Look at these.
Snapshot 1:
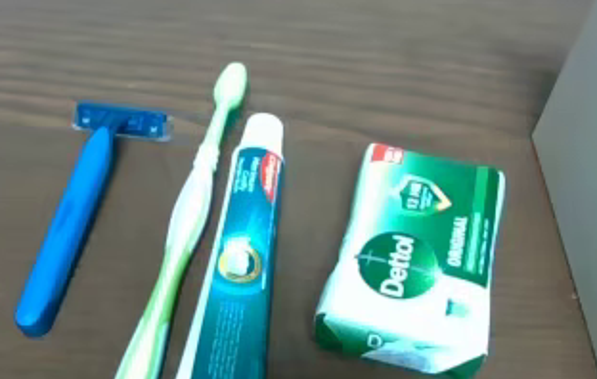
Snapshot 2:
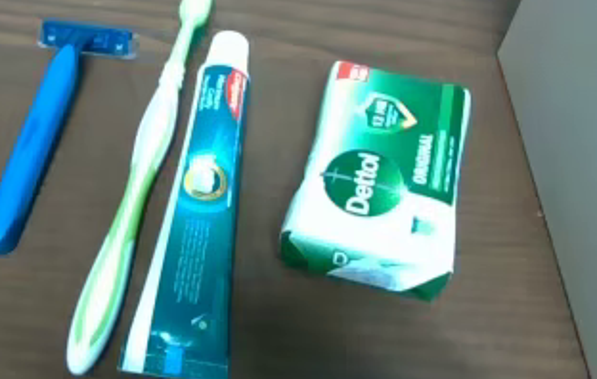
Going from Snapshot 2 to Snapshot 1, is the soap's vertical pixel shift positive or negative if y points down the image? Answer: positive
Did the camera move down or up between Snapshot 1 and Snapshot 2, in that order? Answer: down
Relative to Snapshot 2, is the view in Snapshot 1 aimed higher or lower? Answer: higher
